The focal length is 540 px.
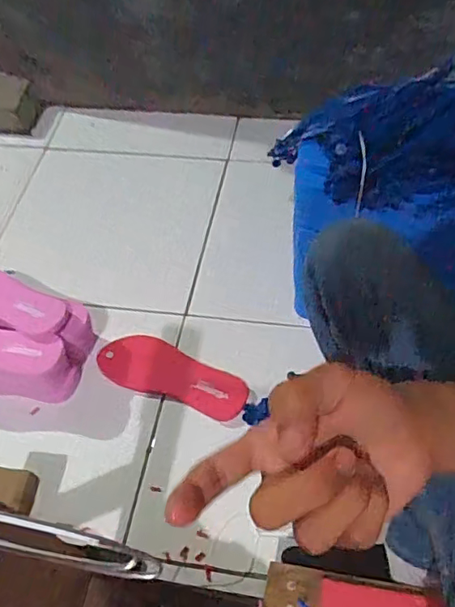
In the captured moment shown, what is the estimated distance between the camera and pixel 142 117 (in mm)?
1234

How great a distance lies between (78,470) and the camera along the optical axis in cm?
75.1

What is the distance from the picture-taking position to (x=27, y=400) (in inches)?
32.40

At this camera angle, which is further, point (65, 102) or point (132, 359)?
point (65, 102)

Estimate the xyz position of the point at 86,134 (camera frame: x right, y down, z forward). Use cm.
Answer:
(-30.2, -34.4, 123.8)

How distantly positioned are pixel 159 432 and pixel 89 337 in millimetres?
185

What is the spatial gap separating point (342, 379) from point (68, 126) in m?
1.117

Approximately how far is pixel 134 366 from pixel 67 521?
247mm

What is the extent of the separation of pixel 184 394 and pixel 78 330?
0.189 m

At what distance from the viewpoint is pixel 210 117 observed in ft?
3.988

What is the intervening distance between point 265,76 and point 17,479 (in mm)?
853

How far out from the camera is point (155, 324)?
89.9 centimetres

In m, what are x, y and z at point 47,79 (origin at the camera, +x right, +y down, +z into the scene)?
(-0.374, -0.449, 1.223)

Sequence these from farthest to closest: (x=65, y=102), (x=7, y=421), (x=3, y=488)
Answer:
1. (x=65, y=102)
2. (x=7, y=421)
3. (x=3, y=488)

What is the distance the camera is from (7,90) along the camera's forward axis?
125.0 cm

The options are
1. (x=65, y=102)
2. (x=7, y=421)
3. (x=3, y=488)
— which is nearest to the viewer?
(x=3, y=488)

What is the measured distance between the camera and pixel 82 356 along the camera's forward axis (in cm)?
83.1

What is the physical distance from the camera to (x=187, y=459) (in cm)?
75.9

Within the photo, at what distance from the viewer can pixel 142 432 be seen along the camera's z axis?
31.01 inches

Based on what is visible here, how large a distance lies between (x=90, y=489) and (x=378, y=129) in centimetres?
61.3

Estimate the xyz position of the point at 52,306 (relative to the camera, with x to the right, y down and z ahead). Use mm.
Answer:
(-261, 14, 820)

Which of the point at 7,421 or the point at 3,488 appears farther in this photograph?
the point at 7,421

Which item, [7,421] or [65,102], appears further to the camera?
[65,102]
